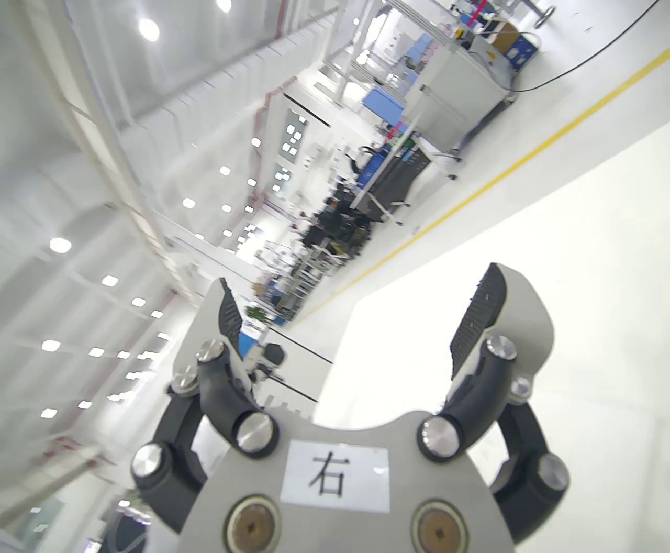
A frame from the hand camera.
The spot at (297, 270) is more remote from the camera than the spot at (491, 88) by 3.55 m.
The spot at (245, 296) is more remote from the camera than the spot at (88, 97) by 3.49 m.
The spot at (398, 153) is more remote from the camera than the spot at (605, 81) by 1.65 m.
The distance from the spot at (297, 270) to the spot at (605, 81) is 5.54 m.
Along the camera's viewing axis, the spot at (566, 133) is 1.54 m out.
